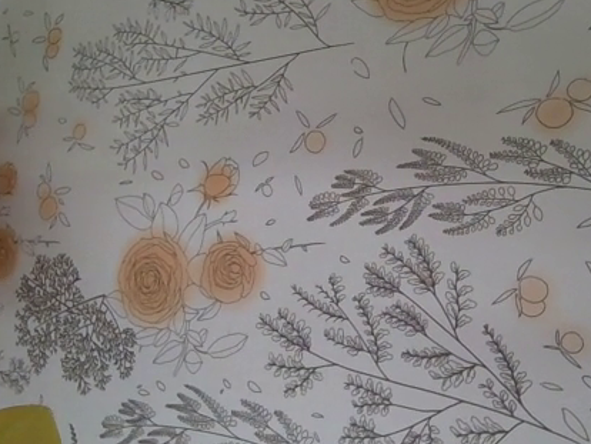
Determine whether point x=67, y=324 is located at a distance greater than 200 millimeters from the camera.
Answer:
Yes.
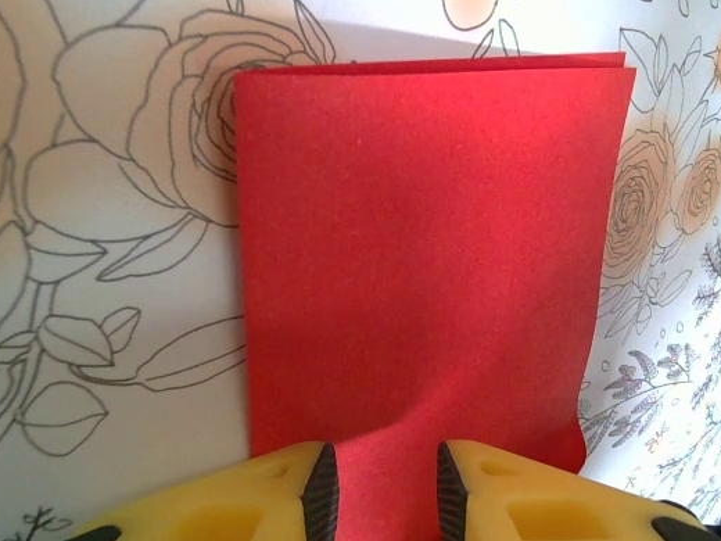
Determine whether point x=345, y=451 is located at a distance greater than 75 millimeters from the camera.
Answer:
Yes.
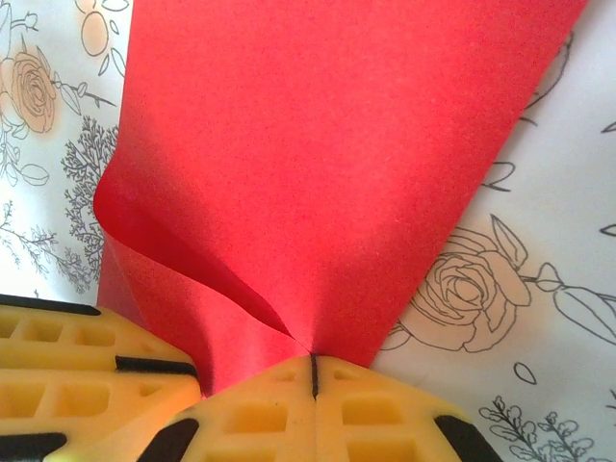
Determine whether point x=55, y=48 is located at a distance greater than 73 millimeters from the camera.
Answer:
Yes.
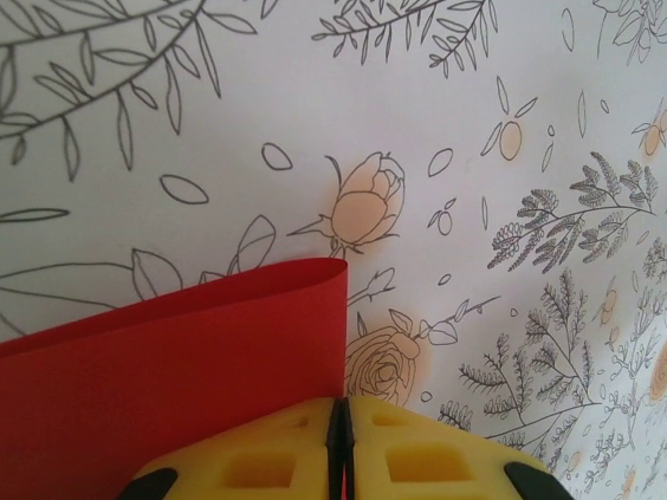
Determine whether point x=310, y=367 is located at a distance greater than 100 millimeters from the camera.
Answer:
No.
